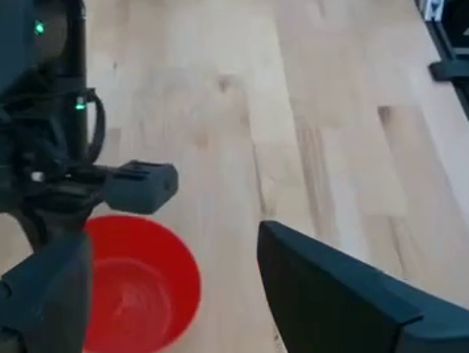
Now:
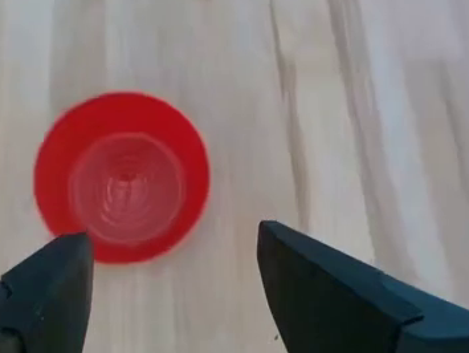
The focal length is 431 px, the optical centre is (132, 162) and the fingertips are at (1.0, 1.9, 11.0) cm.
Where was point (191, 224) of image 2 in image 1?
[178, 334]
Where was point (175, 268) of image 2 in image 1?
out of view
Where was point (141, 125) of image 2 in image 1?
[138, 251]
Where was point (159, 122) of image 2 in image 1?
[156, 249]
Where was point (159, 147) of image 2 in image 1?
[152, 274]
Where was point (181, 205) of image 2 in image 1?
[169, 324]
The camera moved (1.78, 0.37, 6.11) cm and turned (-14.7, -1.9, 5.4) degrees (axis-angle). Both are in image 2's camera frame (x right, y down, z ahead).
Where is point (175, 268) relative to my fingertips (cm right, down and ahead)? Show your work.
Same point in image 1: out of view, so can't triangulate
Depth: about 30.6 cm
Right of the camera = (x - centre x) * depth / focal length = (175 - 132) * 30.6 / 431 = 3.1 cm
Down from the camera = (y - centre y) * depth / focal length = (268 - 162) * 30.6 / 431 = 7.5 cm
From the fingertips = (right, down, depth) - fingertips = (3.1, 7.5, 30.6) - (1.0, 1.9, 11.0) = (2.1, 5.6, 19.6) cm
Between the fingers? no
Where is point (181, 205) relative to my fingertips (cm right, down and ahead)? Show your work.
Same point in image 1: (169, 324)
Lens distortion: small
With the camera's turn undone = (169, 324) rotated by (14.7, 1.9, -5.4) degrees = (190, 203)
Disparity in x = 190 - 181 = 9 px, too small to triangulate
Depth: about 31.3 cm
Right of the camera = (x - centre x) * depth / focal length = (181 - 132) * 31.3 / 431 = 3.6 cm
Down from the camera = (y - centre y) * depth / focal length = (205 - 162) * 31.3 / 431 = 3.1 cm
From the fingertips = (right, down, depth) - fingertips = (3.6, 3.1, 31.3) - (1.0, 1.9, 11.0) = (2.6, 1.2, 20.3) cm
Between the fingers? no
